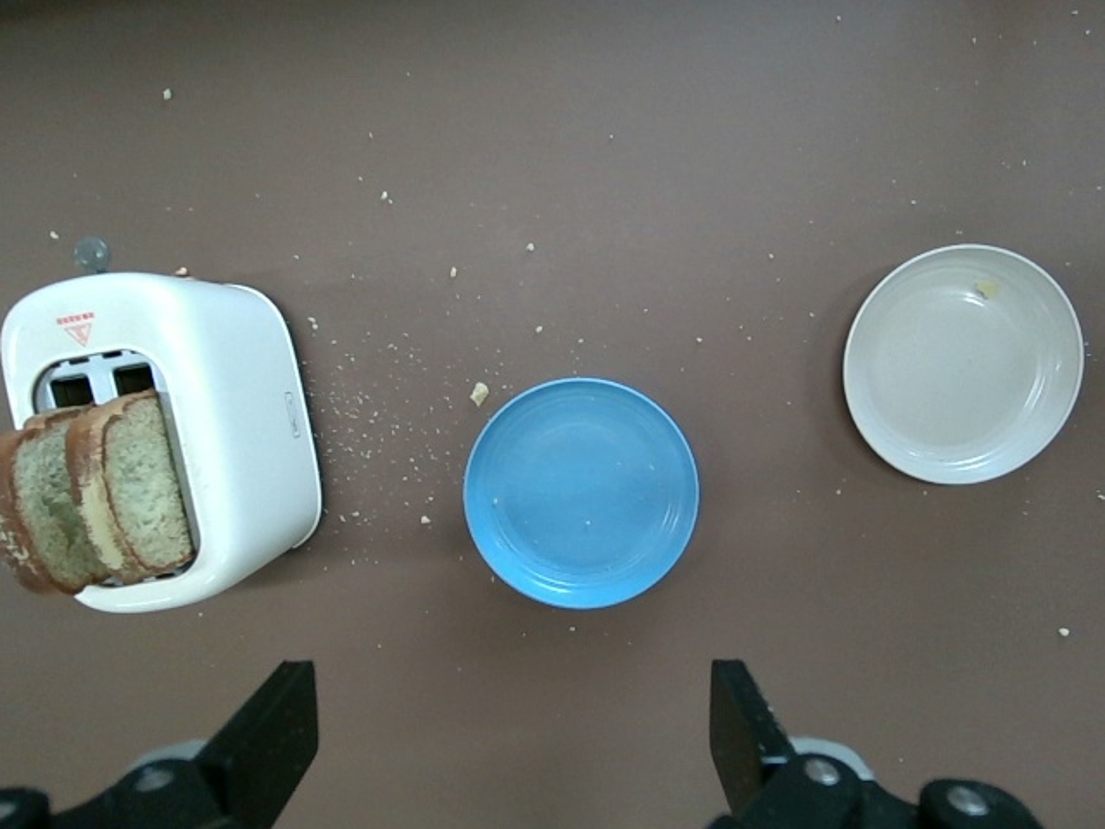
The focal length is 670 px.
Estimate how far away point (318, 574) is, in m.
0.600
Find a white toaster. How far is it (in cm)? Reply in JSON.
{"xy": [97, 337], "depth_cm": 41.8}
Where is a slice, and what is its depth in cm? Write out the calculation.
Location: (116, 444)
Endpoints: (106, 405), (147, 576)
Apparent span = sqrt((147 - 106)**2 + (576 - 405)**2) = 176 px
Actual span ~ 11.0 cm
Distance from the camera = focal length * actual span / apparent span = 670 * 11.0 / 176 = 41.9 cm
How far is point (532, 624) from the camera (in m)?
0.602
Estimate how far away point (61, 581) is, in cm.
38.0
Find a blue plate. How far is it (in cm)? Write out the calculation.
Location: (580, 479)
Endpoints: (465, 493), (698, 493)
Apparent span = 698 - 465 = 233 px
Actual span ~ 19.8 cm
Distance from the camera = focal length * actual span / apparent span = 670 * 19.8 / 233 = 56.9 cm
